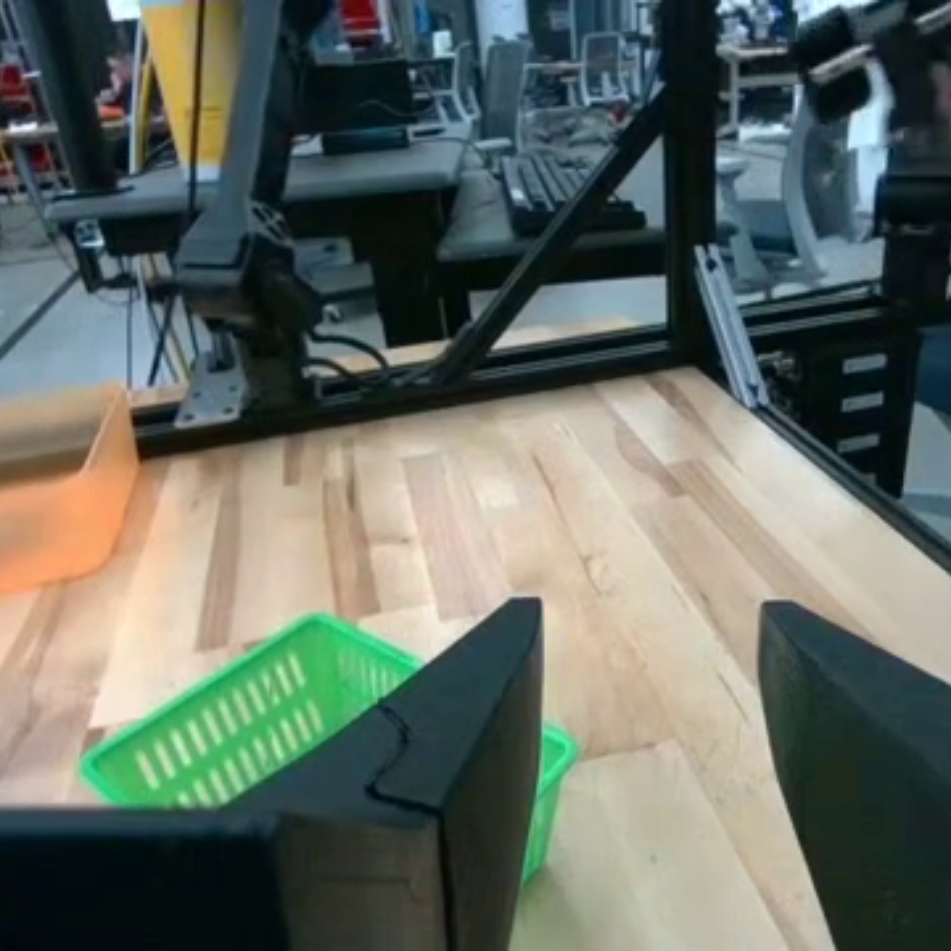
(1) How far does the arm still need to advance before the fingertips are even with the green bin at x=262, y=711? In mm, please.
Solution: 213
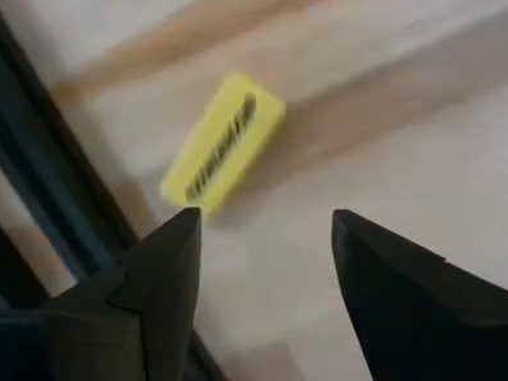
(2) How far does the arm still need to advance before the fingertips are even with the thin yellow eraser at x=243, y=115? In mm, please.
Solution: 41
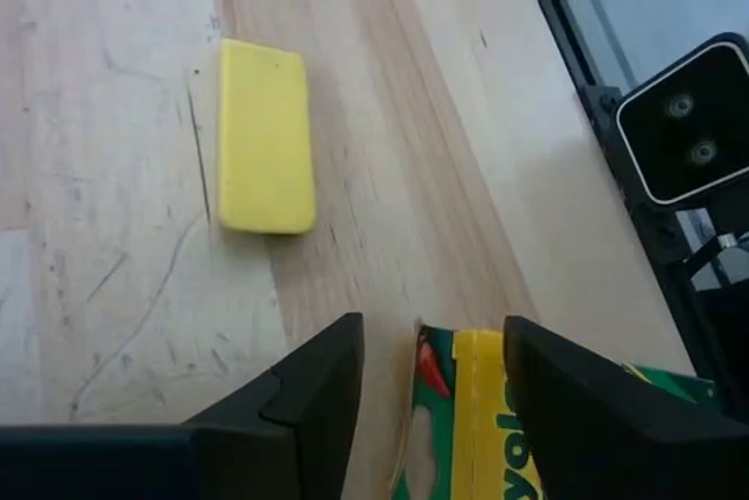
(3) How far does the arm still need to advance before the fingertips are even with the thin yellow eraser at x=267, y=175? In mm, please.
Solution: 8
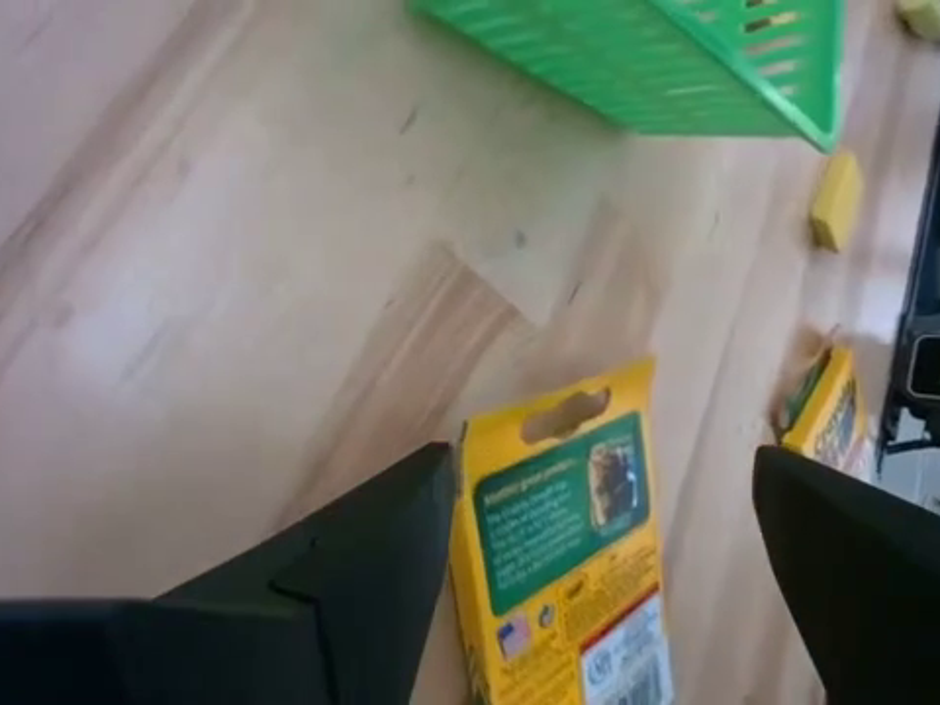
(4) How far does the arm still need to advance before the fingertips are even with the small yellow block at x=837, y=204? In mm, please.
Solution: 220
